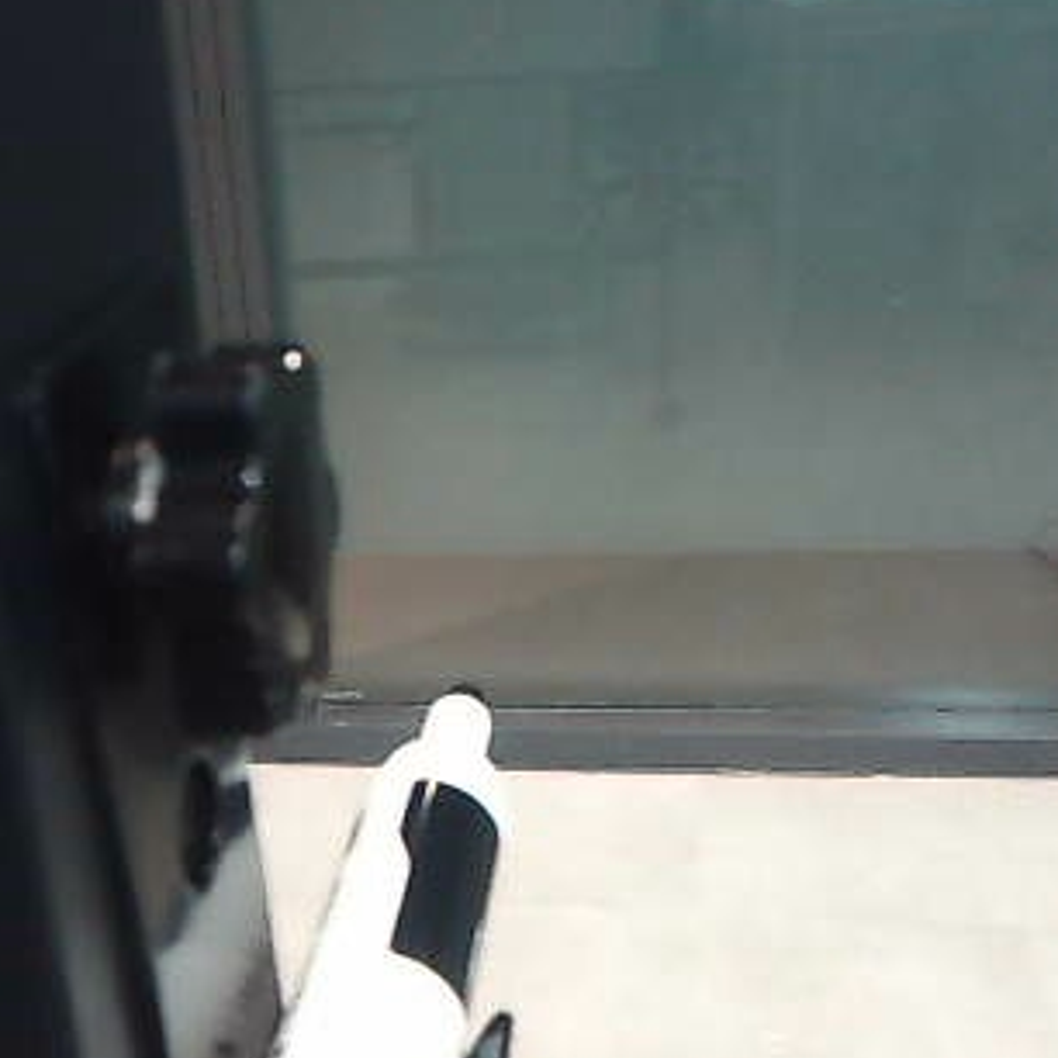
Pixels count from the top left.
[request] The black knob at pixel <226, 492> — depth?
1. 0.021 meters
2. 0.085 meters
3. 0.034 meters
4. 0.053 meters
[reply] 2
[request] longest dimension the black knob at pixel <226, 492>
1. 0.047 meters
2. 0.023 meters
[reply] 2
